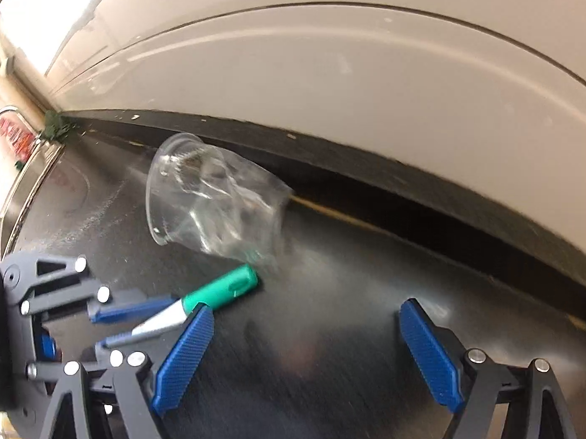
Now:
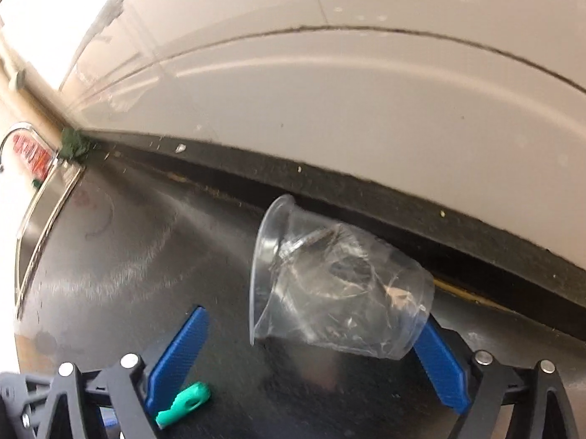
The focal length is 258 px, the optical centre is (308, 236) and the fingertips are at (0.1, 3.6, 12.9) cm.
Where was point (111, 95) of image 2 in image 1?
[89, 78]
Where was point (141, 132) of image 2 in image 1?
[110, 108]
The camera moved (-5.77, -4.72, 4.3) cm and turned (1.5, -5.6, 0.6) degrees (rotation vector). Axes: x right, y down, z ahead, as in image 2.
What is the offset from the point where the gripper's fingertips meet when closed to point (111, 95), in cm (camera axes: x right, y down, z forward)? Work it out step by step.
Match in image 1: (89, 78)
Lens distortion: too large to triangulate
Depth by eye: about 16.8 cm
Right of the camera: about -19.4 cm
Down from the camera: about -13.9 cm
Offset = (right, down, depth) - fingertips = (-19.4, -13.9, 16.8) - (0.1, 3.6, 12.9) = (-19.5, -17.5, 3.9) cm
Between the fingers? no
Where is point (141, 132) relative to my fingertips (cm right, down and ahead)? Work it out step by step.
Match in image 1: (110, 108)
Lens distortion: too large to triangulate
Depth by eye: about 22.3 cm
Right of the camera: about -18.5 cm
Down from the camera: about -11.5 cm
Offset = (right, down, depth) - fingertips = (-18.5, -11.5, 22.3) - (0.1, 3.6, 12.9) = (-18.6, -15.1, 9.4) cm
Between the fingers? no
